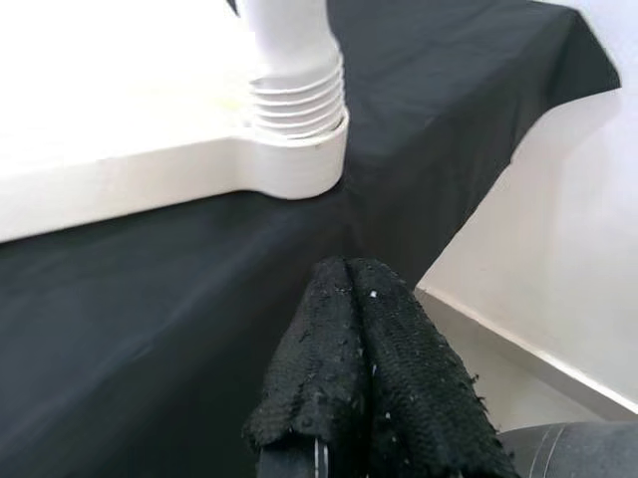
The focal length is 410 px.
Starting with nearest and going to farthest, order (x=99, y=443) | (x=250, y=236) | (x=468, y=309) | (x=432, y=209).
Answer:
(x=99, y=443)
(x=250, y=236)
(x=432, y=209)
(x=468, y=309)

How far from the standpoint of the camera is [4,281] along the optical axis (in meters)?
0.207

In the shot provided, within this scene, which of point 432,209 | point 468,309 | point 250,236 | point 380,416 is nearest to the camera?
point 380,416

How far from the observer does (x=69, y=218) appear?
0.226 metres

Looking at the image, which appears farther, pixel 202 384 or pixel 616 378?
pixel 616 378

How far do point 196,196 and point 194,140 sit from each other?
36 mm

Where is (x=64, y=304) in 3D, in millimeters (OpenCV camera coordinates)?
(-126, 33, 195)

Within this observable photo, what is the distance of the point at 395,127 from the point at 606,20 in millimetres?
408

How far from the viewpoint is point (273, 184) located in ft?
0.768

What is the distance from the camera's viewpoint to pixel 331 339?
0.067 metres

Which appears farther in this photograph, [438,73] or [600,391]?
[600,391]

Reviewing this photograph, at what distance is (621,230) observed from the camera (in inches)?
25.59

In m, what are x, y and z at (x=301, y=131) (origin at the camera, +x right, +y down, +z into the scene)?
(-0.011, -0.054, 0.208)

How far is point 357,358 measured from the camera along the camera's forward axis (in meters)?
0.065

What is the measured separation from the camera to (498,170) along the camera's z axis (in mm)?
408

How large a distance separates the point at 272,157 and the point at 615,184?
61.4cm

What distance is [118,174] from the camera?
218 mm

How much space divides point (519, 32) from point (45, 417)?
501 mm

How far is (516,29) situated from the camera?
428mm

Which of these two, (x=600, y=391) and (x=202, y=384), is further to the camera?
(x=600, y=391)

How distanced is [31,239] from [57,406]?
0.108 m

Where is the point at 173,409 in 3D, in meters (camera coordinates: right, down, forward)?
(-0.069, 0.081, 0.187)

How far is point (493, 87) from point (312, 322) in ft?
1.143
